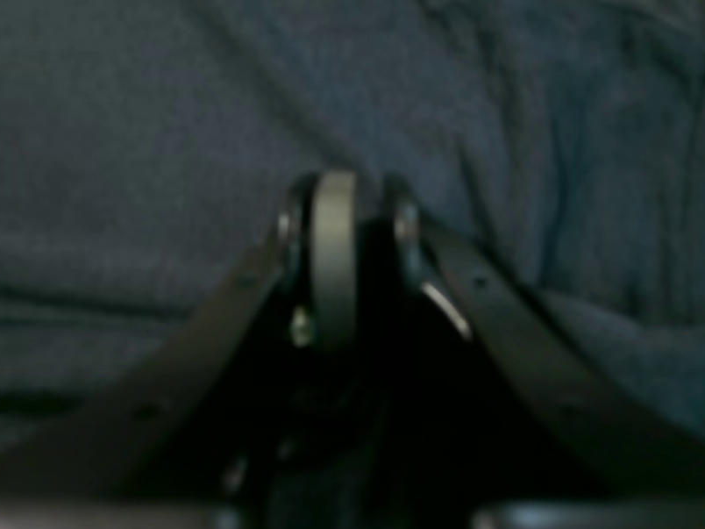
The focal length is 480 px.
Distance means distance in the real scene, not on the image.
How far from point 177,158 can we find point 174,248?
0.029m

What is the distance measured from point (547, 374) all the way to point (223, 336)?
0.046 metres

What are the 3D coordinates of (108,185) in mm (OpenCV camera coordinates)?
(-76, -25, 150)

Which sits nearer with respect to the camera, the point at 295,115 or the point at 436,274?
the point at 436,274

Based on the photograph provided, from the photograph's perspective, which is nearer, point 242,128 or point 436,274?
point 436,274

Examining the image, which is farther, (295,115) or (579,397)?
(295,115)

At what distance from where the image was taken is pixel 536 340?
0.226 feet

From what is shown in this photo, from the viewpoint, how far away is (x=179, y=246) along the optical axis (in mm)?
142

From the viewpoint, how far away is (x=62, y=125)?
6.22 inches

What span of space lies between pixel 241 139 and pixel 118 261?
0.051m

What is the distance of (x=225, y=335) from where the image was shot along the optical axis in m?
0.073

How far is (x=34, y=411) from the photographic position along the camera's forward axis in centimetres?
13.5

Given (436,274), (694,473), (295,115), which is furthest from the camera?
(295,115)

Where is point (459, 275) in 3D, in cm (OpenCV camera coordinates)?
(1.9, 0.2, 8.6)

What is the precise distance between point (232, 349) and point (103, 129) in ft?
0.395

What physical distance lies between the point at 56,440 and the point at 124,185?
0.366 feet

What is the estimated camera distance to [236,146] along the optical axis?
147 millimetres

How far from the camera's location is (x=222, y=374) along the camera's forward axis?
65 millimetres

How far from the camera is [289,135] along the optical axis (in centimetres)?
14.6

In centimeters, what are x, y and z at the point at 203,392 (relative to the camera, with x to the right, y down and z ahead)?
(-1.9, 1.6, 6.1)

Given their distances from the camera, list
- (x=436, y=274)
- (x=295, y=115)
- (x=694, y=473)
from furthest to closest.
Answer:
(x=295, y=115) > (x=436, y=274) > (x=694, y=473)

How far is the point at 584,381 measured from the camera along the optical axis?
0.201 feet

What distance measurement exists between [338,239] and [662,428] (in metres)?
0.063
